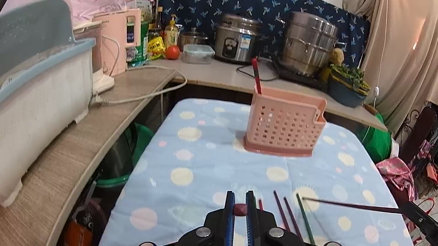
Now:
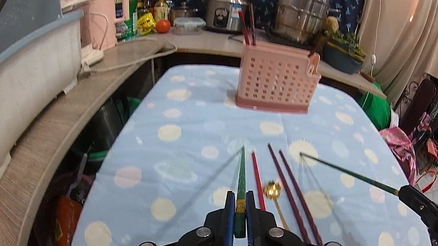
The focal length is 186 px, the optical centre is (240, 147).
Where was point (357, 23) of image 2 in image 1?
[362, 54]
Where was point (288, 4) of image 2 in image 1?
[296, 37]
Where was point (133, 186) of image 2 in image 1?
[149, 228]
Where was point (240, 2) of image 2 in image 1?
[249, 32]
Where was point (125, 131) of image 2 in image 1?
[138, 170]
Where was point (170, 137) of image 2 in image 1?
[182, 181]
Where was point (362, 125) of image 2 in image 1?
[363, 165]
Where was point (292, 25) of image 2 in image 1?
[299, 58]
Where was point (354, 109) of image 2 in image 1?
[356, 147]
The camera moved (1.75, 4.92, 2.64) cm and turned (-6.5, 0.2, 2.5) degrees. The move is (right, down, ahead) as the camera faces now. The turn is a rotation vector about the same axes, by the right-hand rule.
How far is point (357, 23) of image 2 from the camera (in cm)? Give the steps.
Match in image 1: (362, 54)
Lens distortion: too large to triangulate
Estimated depth ≈ 84.8 cm
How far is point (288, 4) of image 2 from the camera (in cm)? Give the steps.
Match in image 1: (296, 37)
Lens distortion: too large to triangulate
Estimated depth ≈ 65.7 cm
